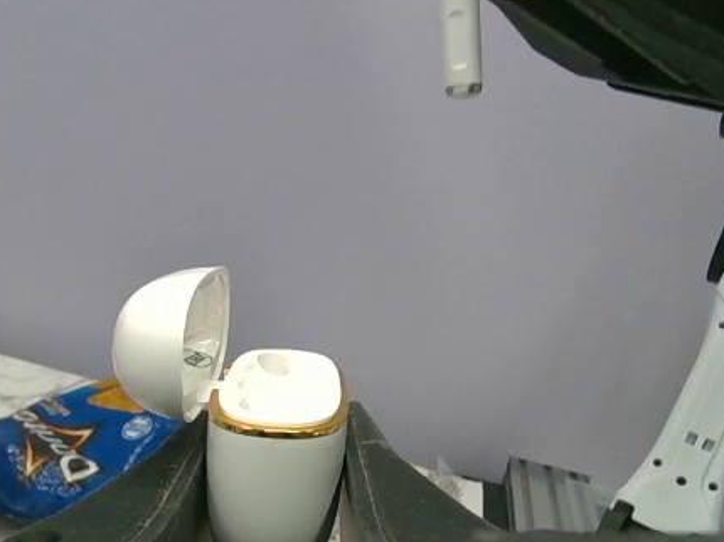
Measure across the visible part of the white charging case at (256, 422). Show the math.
Physical span ≈ 5.4 cm
Endpoints: (170, 275), (326, 540)
Span in pixels = √((326 - 170)² + (540 - 275)²) = 308 px
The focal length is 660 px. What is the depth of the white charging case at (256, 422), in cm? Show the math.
Depth = focal length · physical span / span in pixels = 660 · 5.4 / 308 = 11.6 cm
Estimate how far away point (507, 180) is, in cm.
65.7
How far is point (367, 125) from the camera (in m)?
0.670
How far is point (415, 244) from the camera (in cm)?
70.1
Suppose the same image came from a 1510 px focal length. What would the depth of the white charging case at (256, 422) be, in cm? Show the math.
Depth = focal length · physical span / span in pixels = 1510 · 5.4 / 308 = 26.5 cm
